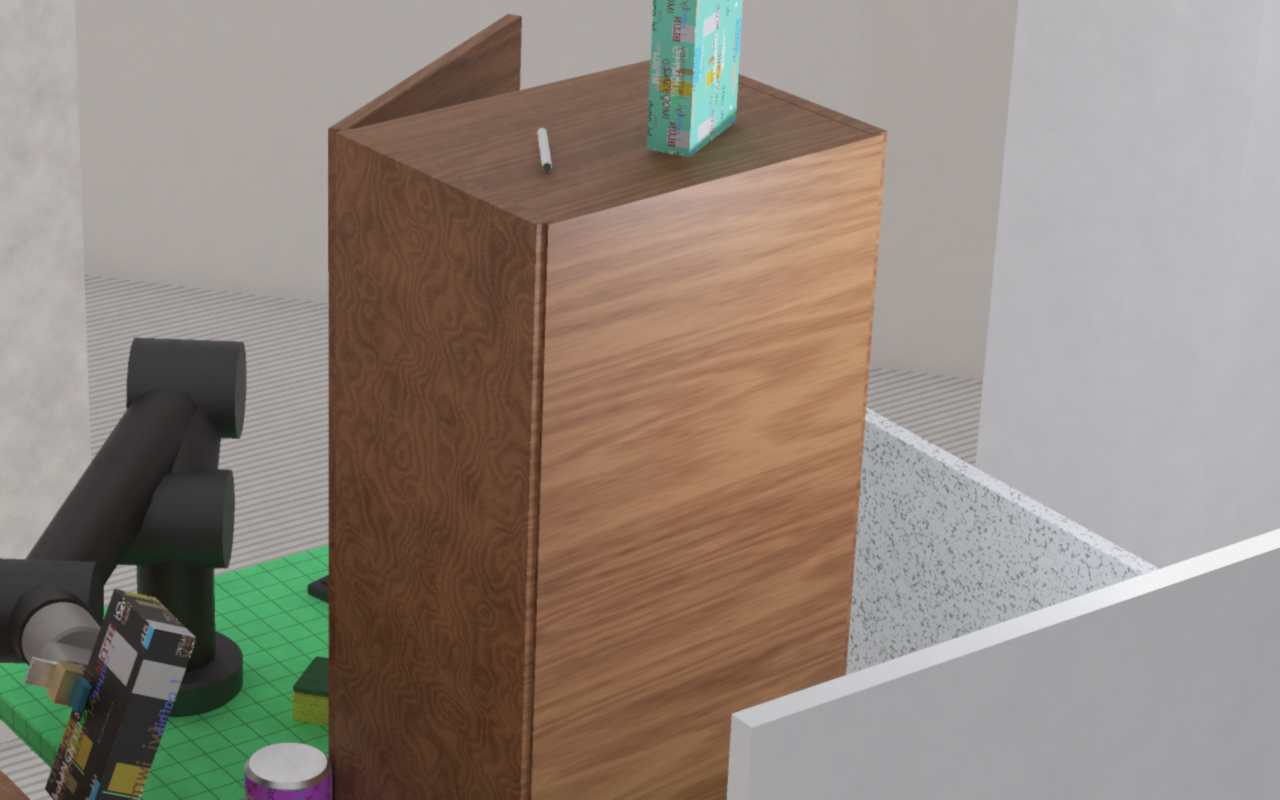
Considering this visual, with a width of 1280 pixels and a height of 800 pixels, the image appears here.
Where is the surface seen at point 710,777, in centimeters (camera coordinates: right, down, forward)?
(5.9, 31.6, 260.6)

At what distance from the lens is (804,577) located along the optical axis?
260.0 cm

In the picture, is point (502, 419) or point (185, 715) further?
point (185, 715)

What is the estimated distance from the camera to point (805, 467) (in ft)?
8.376

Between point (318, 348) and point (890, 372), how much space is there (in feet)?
3.596

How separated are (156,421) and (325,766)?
1.385 ft

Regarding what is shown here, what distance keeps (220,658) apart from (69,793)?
428mm

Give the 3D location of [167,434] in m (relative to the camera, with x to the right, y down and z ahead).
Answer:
(-0.439, 0.032, 2.896)

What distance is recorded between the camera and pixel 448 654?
2.490 meters

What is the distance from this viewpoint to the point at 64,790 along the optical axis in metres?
2.563

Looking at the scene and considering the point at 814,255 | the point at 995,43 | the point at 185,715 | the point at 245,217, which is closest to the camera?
the point at 814,255

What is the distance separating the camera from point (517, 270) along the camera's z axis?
2.295m

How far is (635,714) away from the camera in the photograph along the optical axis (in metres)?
2.515

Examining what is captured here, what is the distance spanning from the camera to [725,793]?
262.7 centimetres

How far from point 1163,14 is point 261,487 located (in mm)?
2476

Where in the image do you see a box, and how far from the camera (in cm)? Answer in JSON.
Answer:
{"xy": [123, 702], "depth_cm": 250.8}

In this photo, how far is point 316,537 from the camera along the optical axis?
17.186ft

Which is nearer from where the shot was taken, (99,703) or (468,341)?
(468,341)
